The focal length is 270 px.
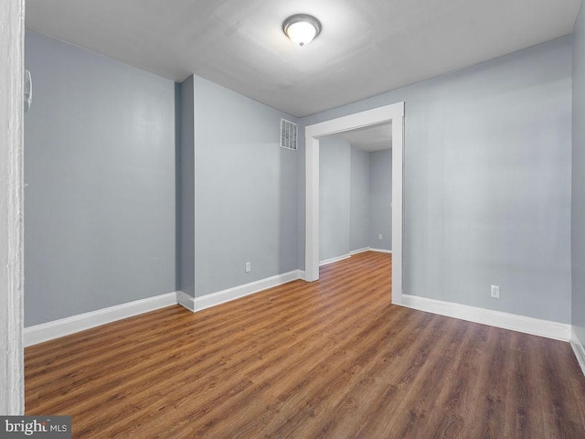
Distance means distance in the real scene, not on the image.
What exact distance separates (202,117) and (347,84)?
5.74ft

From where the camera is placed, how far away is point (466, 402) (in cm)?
166

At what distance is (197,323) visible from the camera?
2760 millimetres

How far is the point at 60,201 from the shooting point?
2463mm

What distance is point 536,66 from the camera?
251 centimetres

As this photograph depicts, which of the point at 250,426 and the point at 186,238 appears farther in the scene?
the point at 186,238

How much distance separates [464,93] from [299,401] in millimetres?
3254

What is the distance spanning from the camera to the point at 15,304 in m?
0.36

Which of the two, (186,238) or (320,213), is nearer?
(186,238)

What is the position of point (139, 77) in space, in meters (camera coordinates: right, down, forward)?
(-1.65, -1.53, 2.94)

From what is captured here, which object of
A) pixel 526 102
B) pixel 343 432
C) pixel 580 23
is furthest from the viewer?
pixel 526 102

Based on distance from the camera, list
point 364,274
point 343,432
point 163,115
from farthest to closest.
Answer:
point 364,274 → point 163,115 → point 343,432

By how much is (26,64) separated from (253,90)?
2.13m

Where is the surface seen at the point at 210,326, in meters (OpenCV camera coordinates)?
(-0.81, 1.06, 2.70)

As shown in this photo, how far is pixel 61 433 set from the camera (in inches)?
27.0

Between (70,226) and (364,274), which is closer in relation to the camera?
(70,226)

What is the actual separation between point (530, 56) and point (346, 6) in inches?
73.6

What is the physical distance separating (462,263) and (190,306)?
119 inches

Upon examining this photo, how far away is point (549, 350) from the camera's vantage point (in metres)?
2.22

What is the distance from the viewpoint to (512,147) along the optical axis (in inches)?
103

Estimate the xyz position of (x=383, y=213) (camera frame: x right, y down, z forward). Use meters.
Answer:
(2.43, -0.16, 7.29)

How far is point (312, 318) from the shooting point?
288 cm

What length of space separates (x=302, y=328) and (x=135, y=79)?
3.12 meters
